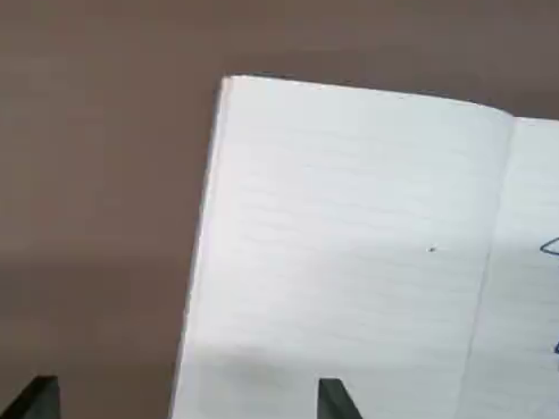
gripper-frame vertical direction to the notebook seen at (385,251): up
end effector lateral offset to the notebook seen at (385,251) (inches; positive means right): +3.6
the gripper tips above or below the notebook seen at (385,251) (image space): below
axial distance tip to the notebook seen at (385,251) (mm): 70
